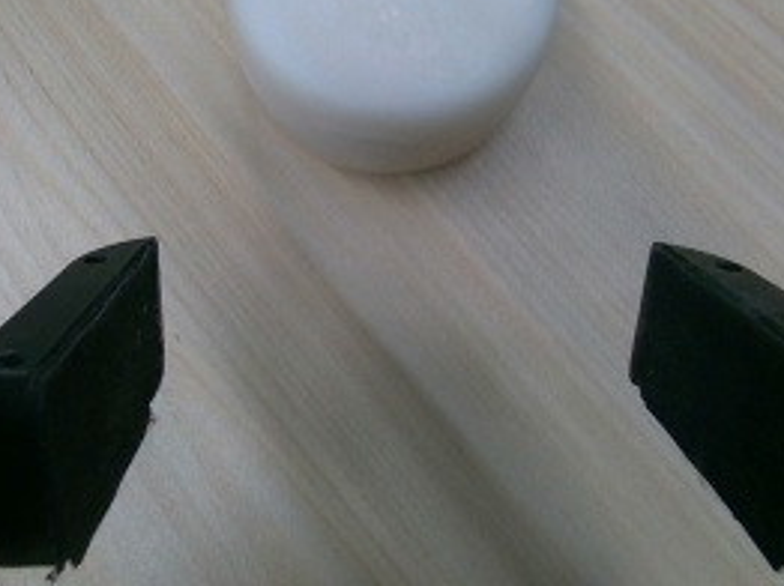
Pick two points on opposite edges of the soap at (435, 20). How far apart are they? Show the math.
Actual size ≈ 5.9 cm
Endpoints: (231, 20), (552, 20)
Apparent size = 552 - 231 = 321 px
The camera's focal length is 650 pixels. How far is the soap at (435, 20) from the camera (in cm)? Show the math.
Distance from the camera = focal length · actual size / apparent size = 650 · 5.9 / 321 = 11.9 cm
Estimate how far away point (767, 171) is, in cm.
14.9
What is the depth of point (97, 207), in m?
0.15
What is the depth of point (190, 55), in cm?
15.6
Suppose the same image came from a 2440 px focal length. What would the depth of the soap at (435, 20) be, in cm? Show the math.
Distance from the camera = focal length · actual size / apparent size = 2440 · 5.9 / 321 = 44.8 cm
